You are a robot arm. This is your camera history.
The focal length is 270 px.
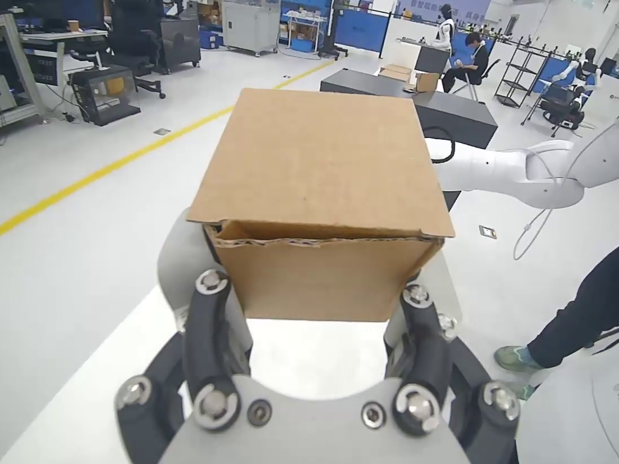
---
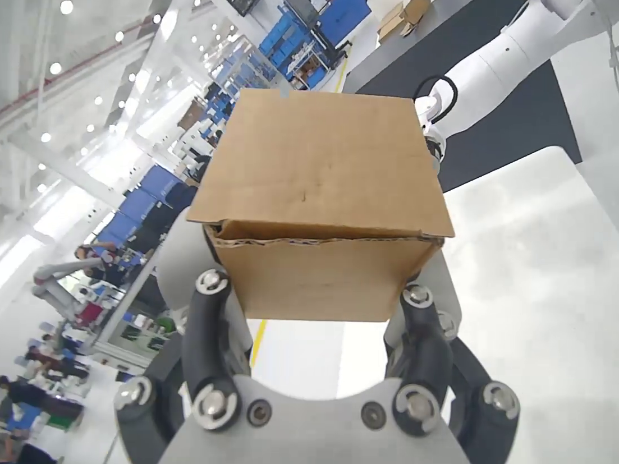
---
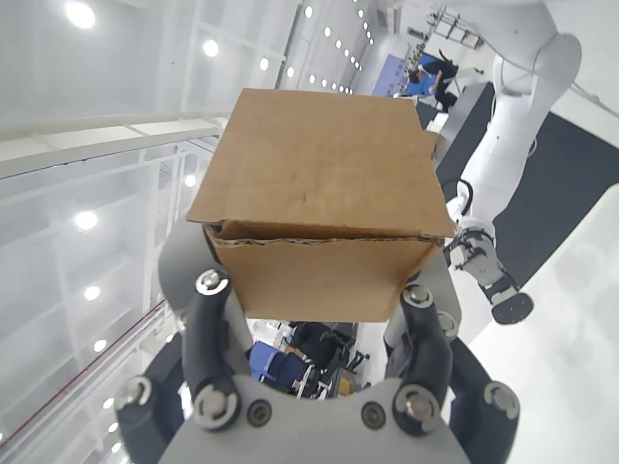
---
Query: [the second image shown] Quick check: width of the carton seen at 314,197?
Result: My estimate is 8.0 centimetres.
